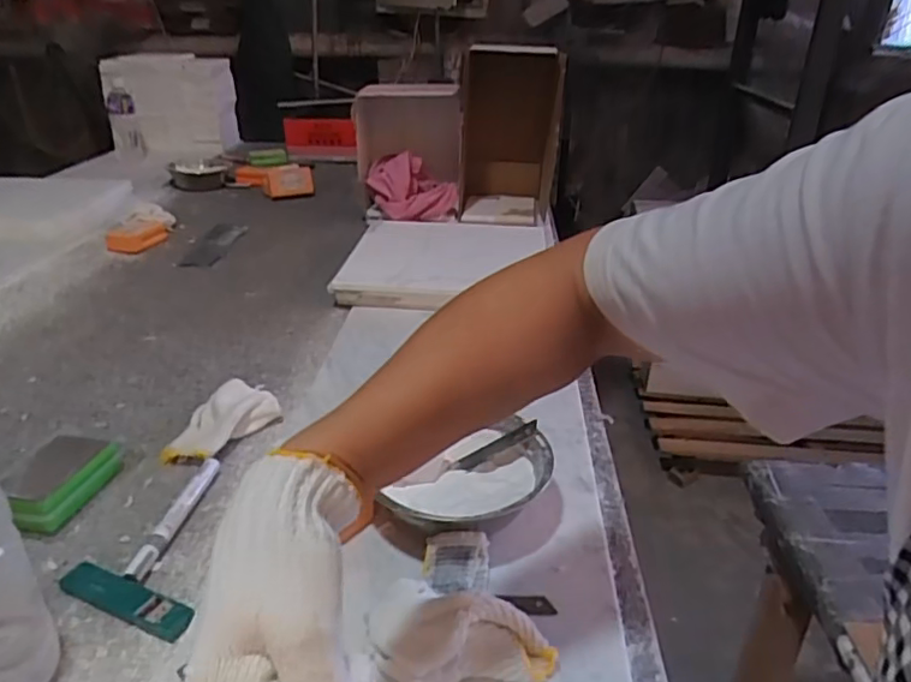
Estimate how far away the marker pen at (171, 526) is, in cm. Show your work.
Edges: (217, 459), (132, 578)
Physical span parallel to the image plane ~ 12.4 cm
Span in pixels = sqrt((217 - 132)**2 + (578 - 459)**2) = 146 px
Focal length ~ 680 px
Distance = focal length * physical span / span in pixels = 680 * 12.4 / 146 = 57.8 cm
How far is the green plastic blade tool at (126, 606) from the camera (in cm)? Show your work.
Edges: (68, 570), (187, 628)
Physical span parallel to the image plane ~ 9.7 cm
Span in pixels = sqrt((187 - 68)**2 + (628 - 570)**2) = 132 px
Distance = focal length * physical span / span in pixels = 680 * 9.7 / 132 = 50.0 cm
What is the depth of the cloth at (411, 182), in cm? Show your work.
Edges: (366, 184), (458, 184)
Physical span parallel to the image plane ~ 17.7 cm
Span in pixels = 458 - 366 = 92 px
Distance = focal length * physical span / span in pixels = 680 * 17.7 / 92 = 130.8 cm
